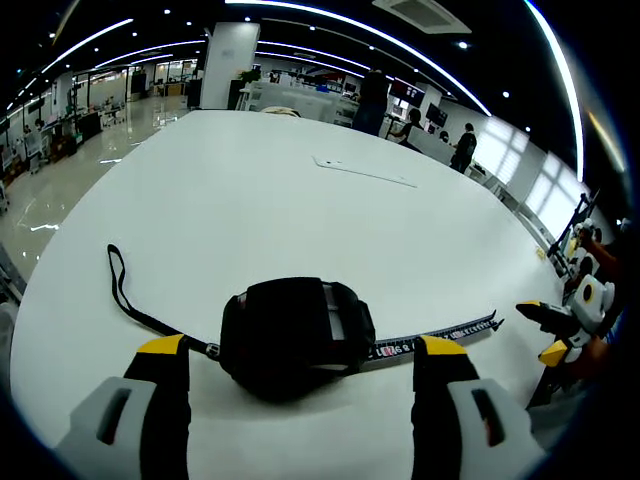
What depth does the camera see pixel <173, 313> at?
5.4 in

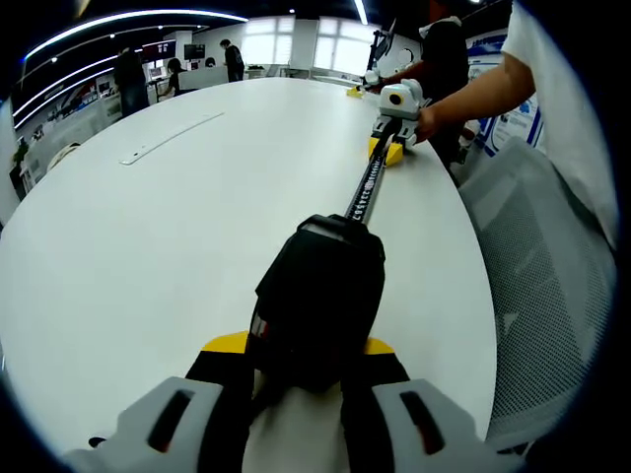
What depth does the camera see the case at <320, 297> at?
2.6 in

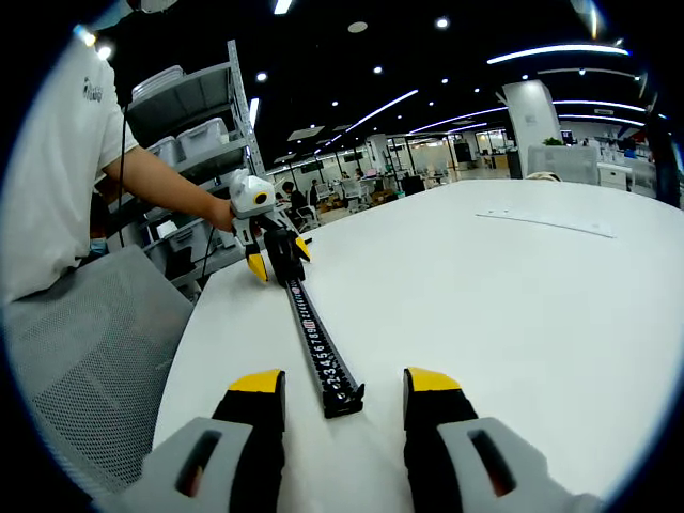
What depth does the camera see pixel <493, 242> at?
10.7 in

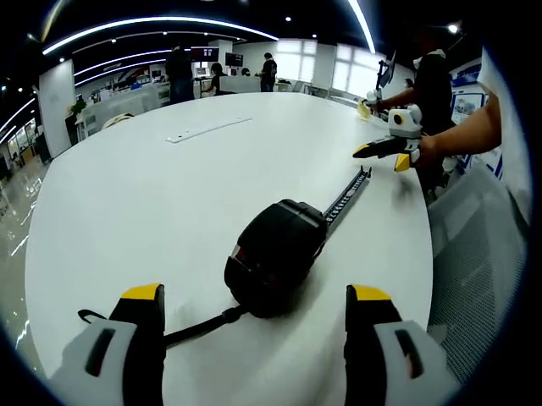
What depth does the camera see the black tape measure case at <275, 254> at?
3.8 in

